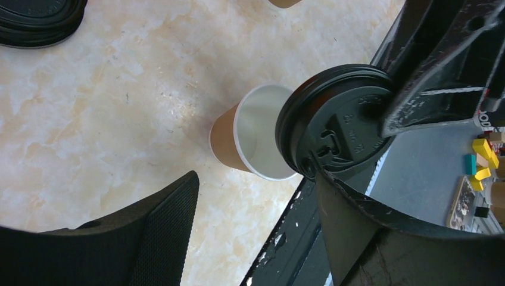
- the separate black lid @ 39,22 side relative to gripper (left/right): Left.
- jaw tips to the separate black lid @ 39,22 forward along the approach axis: 11.0 centimetres.
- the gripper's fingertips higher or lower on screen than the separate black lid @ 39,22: Lower.
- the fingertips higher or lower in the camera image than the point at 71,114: Lower.
